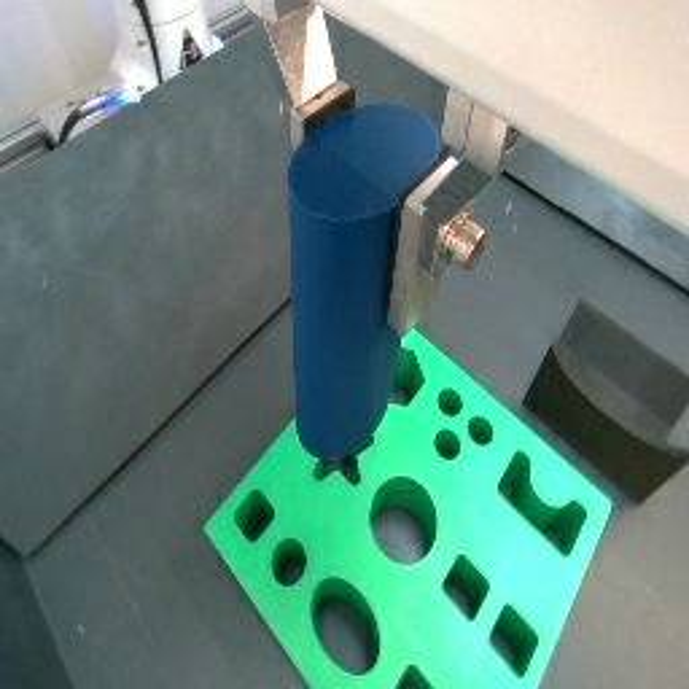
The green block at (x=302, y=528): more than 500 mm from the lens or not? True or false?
False.
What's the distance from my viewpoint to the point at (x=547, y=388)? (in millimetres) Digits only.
398
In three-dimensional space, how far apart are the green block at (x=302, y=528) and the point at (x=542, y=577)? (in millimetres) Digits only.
180
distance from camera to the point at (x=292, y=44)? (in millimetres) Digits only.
122
